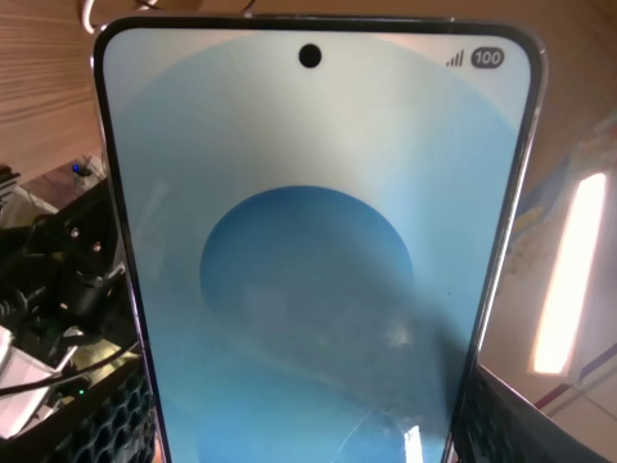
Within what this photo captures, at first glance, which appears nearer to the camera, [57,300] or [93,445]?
[93,445]

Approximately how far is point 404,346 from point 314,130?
1.81 inches

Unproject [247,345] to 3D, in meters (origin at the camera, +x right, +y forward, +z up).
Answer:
(-0.012, 0.084, -0.023)

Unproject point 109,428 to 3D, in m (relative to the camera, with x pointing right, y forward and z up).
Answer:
(-0.034, 0.071, -0.034)

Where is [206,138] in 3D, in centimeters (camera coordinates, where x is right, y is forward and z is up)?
(-1.6, 6.7, 1.5)

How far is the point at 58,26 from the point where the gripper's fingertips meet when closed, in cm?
52.1

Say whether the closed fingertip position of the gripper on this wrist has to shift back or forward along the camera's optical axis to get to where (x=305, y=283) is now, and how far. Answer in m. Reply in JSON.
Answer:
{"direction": "back", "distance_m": 0.017}

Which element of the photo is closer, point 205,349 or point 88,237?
point 205,349

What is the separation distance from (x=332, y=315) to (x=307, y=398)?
0.87 inches

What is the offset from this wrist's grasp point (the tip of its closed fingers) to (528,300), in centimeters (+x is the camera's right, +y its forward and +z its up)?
(135.8, 244.8, -38.9)

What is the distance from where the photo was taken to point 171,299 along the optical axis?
0.261 feet

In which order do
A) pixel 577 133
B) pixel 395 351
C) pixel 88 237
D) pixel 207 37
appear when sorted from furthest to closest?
1. pixel 577 133
2. pixel 88 237
3. pixel 395 351
4. pixel 207 37

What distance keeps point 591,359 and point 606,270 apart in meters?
0.509

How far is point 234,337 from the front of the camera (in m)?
0.083

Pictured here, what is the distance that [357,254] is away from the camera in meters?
0.075

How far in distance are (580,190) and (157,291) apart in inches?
98.07

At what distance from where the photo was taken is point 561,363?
1781mm

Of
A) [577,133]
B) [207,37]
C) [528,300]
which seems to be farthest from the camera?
[528,300]

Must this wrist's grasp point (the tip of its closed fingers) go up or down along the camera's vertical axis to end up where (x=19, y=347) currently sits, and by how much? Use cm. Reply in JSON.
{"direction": "down", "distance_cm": 9.3}

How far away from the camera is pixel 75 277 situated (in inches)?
16.33

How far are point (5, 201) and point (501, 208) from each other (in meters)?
0.668

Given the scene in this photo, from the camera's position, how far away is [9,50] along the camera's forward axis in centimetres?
41.2

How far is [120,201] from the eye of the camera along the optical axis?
0.072m

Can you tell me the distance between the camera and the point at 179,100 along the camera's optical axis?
2.56 inches

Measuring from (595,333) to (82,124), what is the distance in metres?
2.693

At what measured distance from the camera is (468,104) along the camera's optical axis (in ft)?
0.204

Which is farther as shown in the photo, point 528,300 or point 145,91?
point 528,300
